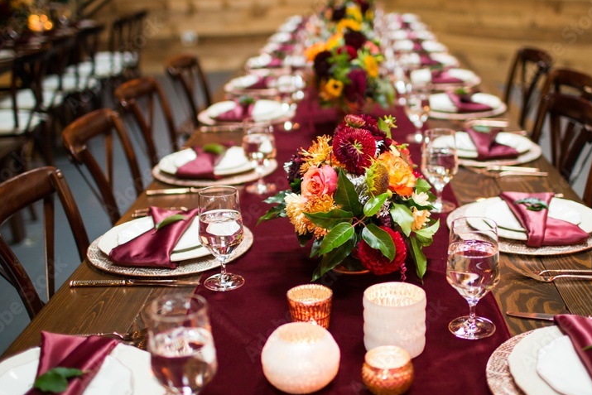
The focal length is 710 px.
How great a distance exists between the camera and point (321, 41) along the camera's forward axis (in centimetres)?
369

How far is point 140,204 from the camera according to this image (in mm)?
1930

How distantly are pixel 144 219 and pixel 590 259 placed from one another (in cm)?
100

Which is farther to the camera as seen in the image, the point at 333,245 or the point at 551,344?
the point at 333,245

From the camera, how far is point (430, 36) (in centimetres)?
516

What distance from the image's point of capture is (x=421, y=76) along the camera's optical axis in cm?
348

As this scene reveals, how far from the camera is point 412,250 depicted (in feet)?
4.51

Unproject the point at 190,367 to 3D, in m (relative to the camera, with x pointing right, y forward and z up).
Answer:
(-0.13, 0.91, -0.21)

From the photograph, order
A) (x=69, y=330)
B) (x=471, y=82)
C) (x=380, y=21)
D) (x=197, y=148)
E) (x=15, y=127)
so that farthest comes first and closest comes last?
(x=380, y=21), (x=15, y=127), (x=471, y=82), (x=197, y=148), (x=69, y=330)

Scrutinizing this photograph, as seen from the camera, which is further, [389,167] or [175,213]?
[175,213]

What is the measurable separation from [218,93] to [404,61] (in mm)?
912

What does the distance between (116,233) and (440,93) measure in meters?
1.91

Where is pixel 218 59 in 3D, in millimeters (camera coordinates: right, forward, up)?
(-911, 8539, 1642)

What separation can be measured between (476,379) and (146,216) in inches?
36.2

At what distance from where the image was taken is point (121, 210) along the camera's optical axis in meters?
4.18

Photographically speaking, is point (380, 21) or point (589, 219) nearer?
point (589, 219)

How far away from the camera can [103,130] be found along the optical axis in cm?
250

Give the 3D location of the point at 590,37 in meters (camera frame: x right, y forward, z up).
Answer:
(2.71, 6.44, 1.47)

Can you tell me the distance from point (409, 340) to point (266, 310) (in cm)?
31

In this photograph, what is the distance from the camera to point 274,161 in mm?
2231

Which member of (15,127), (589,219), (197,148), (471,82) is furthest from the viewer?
(15,127)

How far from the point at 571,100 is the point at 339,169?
1478 mm

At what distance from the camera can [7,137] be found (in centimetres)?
414
